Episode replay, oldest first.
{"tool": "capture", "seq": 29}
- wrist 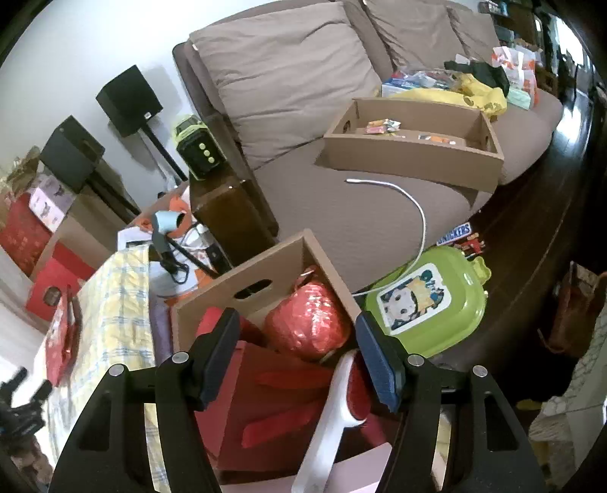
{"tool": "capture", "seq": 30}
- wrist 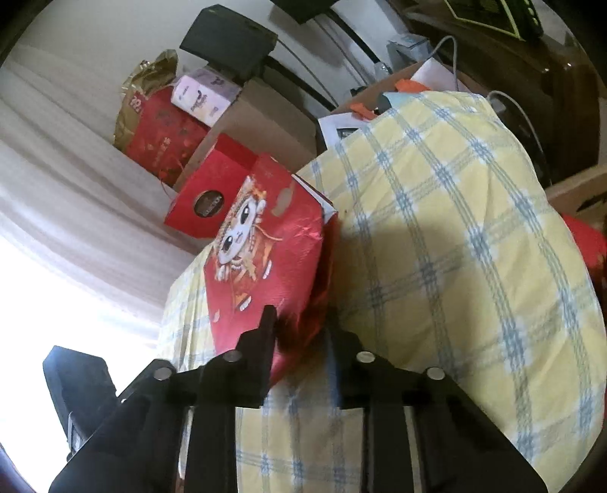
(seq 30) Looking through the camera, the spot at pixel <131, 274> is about 0.471m away.
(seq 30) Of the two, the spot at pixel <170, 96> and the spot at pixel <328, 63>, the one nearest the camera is the spot at pixel <170, 96>.
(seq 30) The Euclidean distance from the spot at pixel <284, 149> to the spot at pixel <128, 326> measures 0.649m.
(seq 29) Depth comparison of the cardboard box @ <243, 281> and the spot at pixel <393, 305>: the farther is the spot at pixel <393, 305>.
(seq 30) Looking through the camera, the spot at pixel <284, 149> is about 0.587m away.
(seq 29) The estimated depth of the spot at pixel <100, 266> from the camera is 0.587m.
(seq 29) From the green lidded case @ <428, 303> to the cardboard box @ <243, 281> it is 0.327m.
